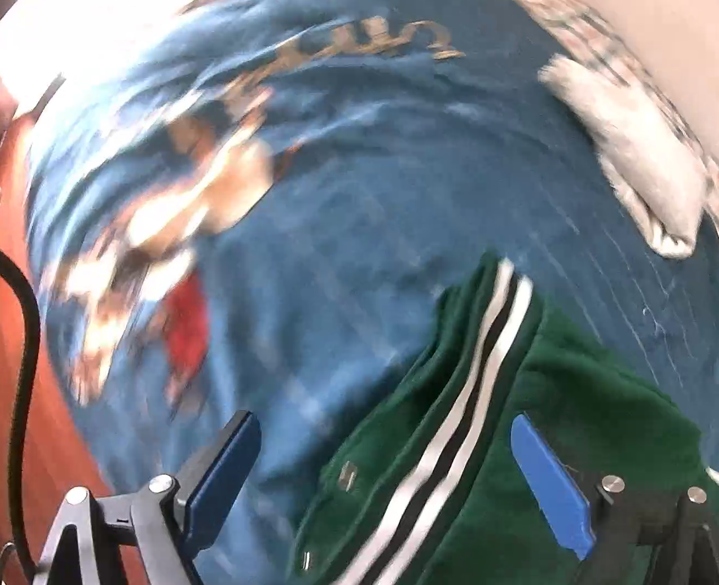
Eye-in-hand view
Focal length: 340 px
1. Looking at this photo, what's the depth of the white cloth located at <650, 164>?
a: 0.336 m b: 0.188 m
a
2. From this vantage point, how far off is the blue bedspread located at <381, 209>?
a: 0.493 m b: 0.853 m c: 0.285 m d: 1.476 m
c
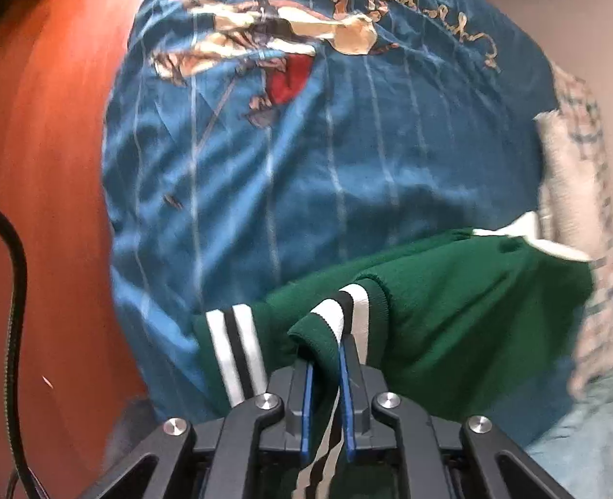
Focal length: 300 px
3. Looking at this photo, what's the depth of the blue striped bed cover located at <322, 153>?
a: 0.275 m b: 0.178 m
a
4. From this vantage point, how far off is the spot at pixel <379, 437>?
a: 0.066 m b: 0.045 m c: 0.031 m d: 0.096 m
a
